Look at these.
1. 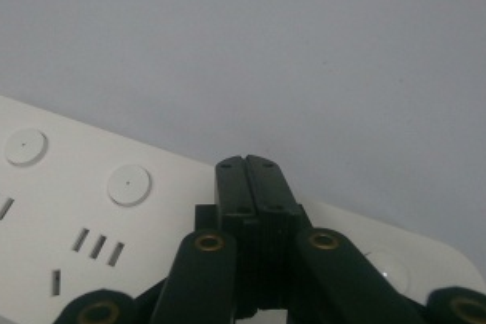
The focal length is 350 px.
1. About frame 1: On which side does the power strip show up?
Left.
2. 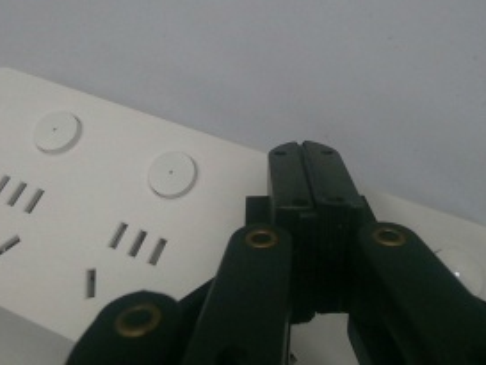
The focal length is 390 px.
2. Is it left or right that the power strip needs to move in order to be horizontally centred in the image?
Right.
